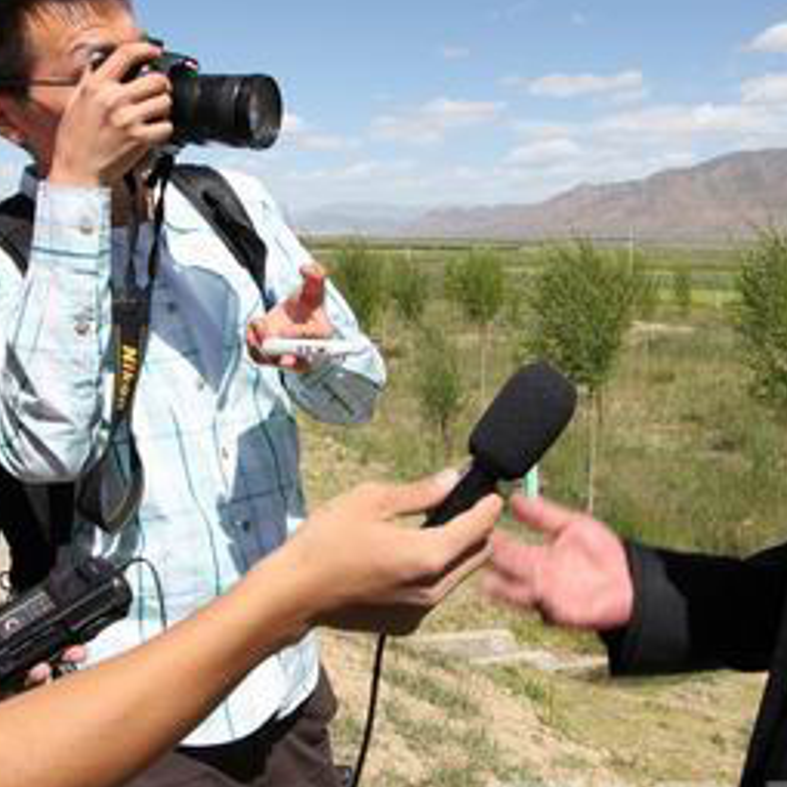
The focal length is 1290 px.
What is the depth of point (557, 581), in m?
1.348
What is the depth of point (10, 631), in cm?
113.6
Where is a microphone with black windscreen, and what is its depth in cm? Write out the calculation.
Location: (510, 436)
Edge pixels: (430, 526), (560, 371)
Span in the image = √((560 - 430)² + (526 - 371)²) = 202 px
Actual span ≈ 17.8 cm
Depth = focal length × actual span / span in the image = 1290 × 17.8 / 202 = 113.7 cm
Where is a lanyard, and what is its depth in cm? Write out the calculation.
Location: (131, 341)
Edge pixels: (106, 529), (162, 158)
Span in the image = √((162 - 106)² + (529 - 158)²) = 375 px
Actual span ≈ 41.5 cm
Depth = focal length × actual span / span in the image = 1290 × 41.5 / 375 = 142.8 cm
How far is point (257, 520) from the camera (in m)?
1.497
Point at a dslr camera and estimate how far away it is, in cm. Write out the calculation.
Location: (214, 103)
Edge pixels: (94, 54), (279, 128)
Span in the image = √((279 - 94)² + (128 - 54)²) = 199 px
Actual span ≈ 21.7 cm
Depth = focal length × actual span / span in the image = 1290 × 21.7 / 199 = 140.7 cm
